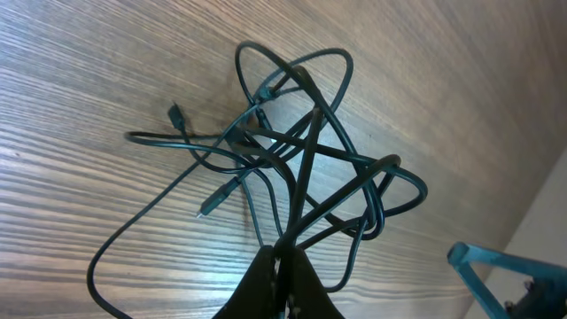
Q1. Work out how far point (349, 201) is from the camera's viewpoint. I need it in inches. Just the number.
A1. 14.8

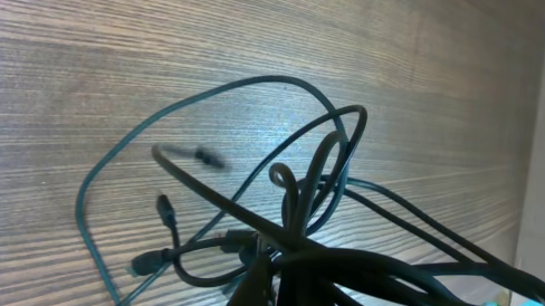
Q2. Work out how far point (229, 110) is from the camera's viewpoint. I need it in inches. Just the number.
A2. 12.3

